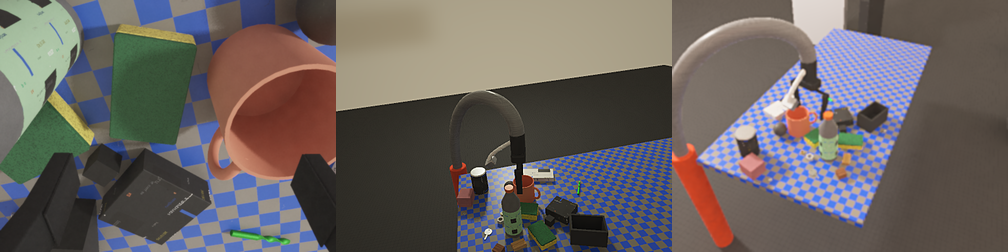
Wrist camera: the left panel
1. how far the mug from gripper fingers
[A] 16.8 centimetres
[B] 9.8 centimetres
[A] 16.8 centimetres
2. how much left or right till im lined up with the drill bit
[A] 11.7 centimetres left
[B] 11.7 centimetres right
[B] 11.7 centimetres right
